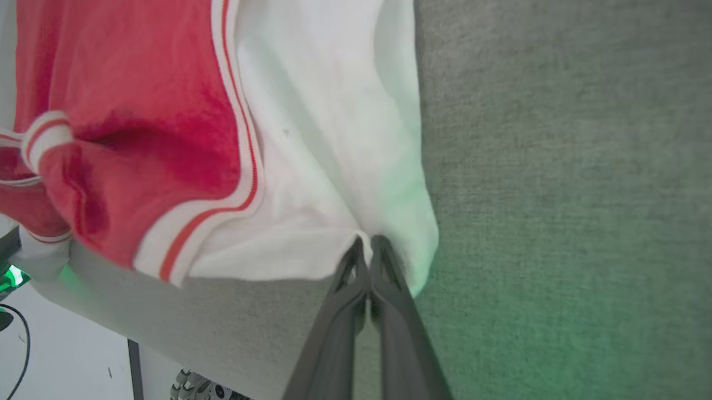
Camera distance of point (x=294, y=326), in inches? around 6.3 inches
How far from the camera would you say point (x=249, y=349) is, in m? around 0.185 meters
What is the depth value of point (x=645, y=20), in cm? around 7.6 centimeters
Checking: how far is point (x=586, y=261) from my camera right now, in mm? around 90 millimeters
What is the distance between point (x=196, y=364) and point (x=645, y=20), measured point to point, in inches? around 12.0 inches
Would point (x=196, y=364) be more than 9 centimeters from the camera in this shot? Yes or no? yes
